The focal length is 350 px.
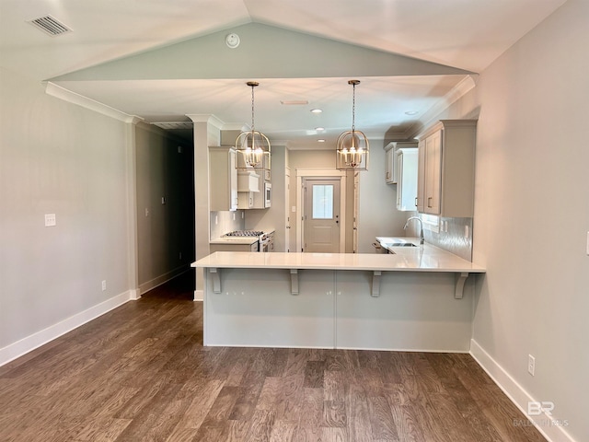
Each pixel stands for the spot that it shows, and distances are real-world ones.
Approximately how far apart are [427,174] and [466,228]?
2.22 ft

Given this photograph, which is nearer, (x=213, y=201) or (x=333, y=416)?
(x=333, y=416)

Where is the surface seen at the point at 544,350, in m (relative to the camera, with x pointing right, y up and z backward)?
(1.51, -0.78, -2.13)

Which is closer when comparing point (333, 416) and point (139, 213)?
point (333, 416)

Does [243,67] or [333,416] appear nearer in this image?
[333,416]

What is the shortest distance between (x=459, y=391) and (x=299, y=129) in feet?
13.9

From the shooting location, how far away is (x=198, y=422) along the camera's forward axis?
88.1 inches

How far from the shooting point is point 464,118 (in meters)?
3.43

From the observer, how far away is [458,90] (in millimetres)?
3490

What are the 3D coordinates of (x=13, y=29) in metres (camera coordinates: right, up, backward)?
(-2.06, 1.40, -2.58)

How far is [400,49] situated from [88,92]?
316 cm

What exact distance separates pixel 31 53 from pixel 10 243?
161cm

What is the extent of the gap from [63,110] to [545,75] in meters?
4.28

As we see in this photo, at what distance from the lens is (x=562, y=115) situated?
197cm

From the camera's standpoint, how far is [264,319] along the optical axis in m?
3.39

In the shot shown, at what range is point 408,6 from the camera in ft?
7.73

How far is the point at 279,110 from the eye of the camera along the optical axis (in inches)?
175

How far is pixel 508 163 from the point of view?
2.56m

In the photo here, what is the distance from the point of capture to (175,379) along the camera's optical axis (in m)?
2.77

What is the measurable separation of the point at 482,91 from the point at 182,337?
12.0 feet

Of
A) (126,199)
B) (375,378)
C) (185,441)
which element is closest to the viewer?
(185,441)

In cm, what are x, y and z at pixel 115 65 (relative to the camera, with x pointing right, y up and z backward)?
(-167, 145, -329)

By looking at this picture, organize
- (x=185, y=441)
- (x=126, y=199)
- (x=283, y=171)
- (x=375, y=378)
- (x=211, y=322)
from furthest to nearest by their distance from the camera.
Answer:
1. (x=283, y=171)
2. (x=126, y=199)
3. (x=211, y=322)
4. (x=375, y=378)
5. (x=185, y=441)
